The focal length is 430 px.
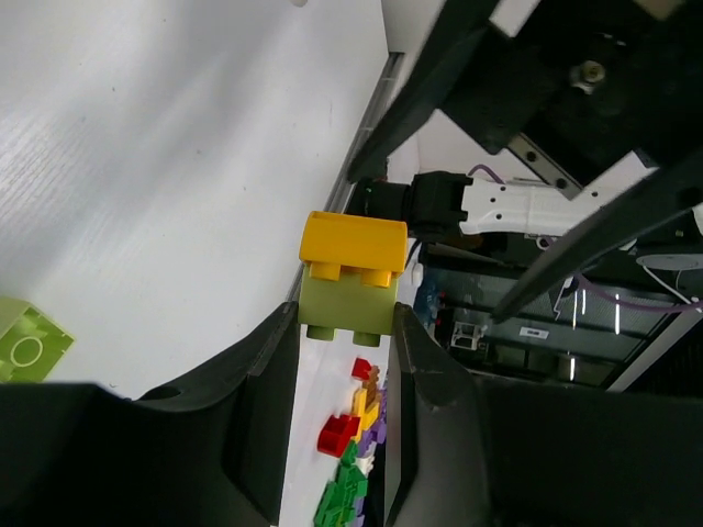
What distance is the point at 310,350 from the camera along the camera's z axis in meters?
0.100

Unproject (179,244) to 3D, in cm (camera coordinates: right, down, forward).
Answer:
(-11.6, -1.6, 29.1)

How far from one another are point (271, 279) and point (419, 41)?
0.504 metres

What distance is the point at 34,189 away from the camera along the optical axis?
0.644 feet

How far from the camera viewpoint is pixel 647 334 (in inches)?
179.22

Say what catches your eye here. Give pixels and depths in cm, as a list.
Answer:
- yellow brick (354, 247): 13.0 cm
- lime green brick (349, 304): 13.5 cm

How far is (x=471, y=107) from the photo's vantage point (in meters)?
0.213

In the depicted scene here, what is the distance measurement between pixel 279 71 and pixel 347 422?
0.394 m

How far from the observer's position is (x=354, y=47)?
52.8 centimetres

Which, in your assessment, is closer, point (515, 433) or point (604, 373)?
point (515, 433)

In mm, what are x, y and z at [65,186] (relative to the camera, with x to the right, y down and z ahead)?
(-140, -40, 209)

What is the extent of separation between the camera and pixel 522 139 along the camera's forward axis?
0.212 m

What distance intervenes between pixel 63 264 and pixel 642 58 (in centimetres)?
27.1

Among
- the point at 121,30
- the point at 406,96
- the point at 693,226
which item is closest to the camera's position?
the point at 406,96

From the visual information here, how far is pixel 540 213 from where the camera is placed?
512mm

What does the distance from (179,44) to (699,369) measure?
511.2cm

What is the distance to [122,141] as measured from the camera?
23.6cm

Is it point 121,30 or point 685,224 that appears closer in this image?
point 121,30
